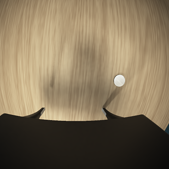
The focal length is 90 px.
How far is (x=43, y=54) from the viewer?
129 millimetres

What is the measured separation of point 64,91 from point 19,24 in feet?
0.55

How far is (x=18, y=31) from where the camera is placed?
4.73 inches

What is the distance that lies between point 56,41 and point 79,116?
0.13 metres

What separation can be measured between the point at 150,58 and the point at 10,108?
32.7 cm

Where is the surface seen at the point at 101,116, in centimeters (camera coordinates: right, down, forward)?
(3.1, 5.5, 14.6)

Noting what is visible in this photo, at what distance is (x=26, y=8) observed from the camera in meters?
0.10

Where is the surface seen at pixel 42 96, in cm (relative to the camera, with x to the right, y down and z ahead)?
(-7.6, 2.3, 14.9)

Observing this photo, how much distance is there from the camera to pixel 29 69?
138 mm

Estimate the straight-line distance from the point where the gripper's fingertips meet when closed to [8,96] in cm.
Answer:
17.3

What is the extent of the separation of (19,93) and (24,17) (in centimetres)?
16.5

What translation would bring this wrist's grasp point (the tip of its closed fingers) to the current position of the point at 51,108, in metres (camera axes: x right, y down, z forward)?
(-0.044, 0.006, 0.018)

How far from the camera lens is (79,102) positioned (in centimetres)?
14.4

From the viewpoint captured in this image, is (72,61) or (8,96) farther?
(8,96)

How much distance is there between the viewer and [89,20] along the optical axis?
0.358ft

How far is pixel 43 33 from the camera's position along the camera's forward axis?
0.391 feet

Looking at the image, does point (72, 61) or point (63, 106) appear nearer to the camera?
point (72, 61)

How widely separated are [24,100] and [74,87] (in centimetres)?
11.9

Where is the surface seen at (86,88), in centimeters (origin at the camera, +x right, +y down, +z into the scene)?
(0.3, 0.6, 13.6)

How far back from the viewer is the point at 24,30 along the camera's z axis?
0.390 feet

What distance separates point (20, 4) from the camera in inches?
3.97

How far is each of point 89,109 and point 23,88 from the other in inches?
5.34
